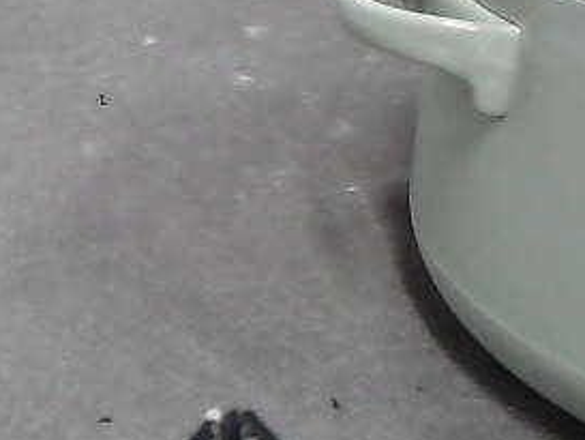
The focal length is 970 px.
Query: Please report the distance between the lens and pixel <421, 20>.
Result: Maybe 0.250 m.
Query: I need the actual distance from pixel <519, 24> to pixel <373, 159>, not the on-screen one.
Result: Close to 0.200 m.
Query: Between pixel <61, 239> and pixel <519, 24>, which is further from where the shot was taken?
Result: Probably pixel <61, 239>.
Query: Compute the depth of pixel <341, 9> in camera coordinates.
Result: Estimated at 0.270 m.
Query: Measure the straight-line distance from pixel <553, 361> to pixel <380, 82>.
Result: About 0.270 m, straight-line.
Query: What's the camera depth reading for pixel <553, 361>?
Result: Somewhere near 0.273 m.
